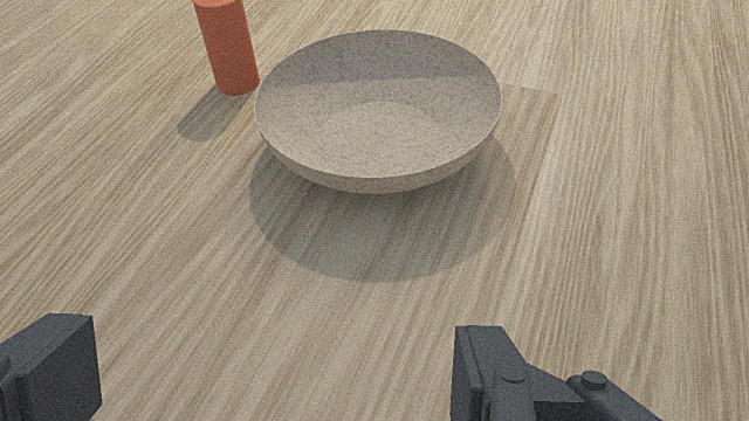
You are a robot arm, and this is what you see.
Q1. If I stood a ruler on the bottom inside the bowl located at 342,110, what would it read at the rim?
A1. About 1.8 inches.

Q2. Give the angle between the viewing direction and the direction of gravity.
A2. About 43°.

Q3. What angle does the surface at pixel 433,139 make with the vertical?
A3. About 90°.

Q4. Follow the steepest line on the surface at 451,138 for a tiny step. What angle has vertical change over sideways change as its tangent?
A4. About 28°.

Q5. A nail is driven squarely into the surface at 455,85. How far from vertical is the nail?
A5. About 43°.

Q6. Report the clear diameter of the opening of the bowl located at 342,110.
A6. About 7.3 inches.

